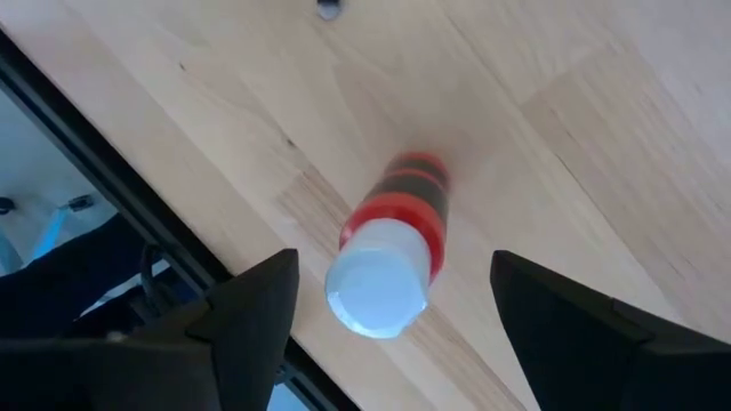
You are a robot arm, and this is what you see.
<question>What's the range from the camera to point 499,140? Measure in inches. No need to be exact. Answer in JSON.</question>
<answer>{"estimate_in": 7}</answer>
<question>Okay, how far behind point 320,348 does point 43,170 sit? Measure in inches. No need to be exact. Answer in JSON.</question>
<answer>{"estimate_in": 43}</answer>
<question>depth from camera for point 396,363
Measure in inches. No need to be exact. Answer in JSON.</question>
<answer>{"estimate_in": 9}</answer>
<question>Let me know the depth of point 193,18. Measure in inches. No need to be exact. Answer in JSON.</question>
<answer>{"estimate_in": 7}</answer>
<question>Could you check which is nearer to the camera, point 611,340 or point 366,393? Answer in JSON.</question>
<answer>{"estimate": "point 611,340"}</answer>
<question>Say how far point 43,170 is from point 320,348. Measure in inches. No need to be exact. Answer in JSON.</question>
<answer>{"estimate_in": 63}</answer>
